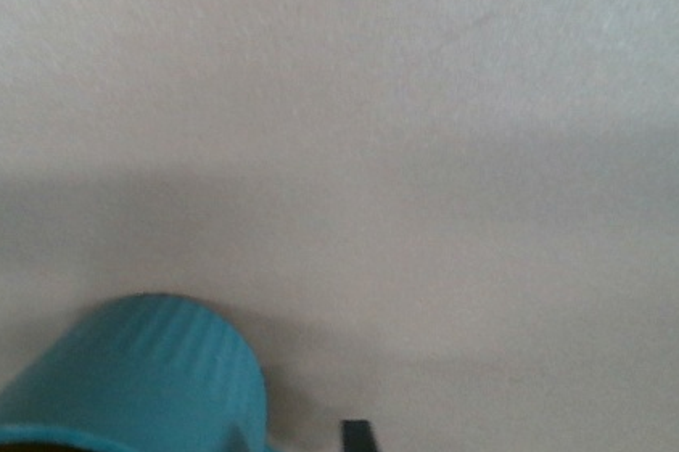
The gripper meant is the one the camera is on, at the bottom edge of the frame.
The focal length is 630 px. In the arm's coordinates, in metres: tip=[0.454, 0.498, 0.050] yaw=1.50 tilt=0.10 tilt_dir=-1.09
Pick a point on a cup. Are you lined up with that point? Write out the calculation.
Cup: at (131, 431)
Going straight down, the gripper lands at: (252, 390)
Error right in the image ≈ -0.014 m
Error up in the image ≈ 0.027 m (measured parallel to the ground, though from here the point appears below the landing spot)
Image right, in the arm's axes = (cos(yaw), sin(yaw)) = (cos(1.50), sin(1.50)) = (0.071, 0.997)
Image up, in the arm's axes = (-sin(yaw), cos(yaw)) = (-0.997, 0.071)
Move = error right * image right + error up * image up = -0.014 * (0.071, 0.997) + 0.027 * (-0.997, 0.071) = (-0.028, -0.012) m
Target = tip + move = (0.454, 0.498) + (-0.028, -0.012) = (0.426, 0.486) m
Length of the move = sqrt((-0.028)^2 + (-0.012)^2) = 0.030 m
Lined up (within 0.02 m)? 0.030 >= 0.02, so no
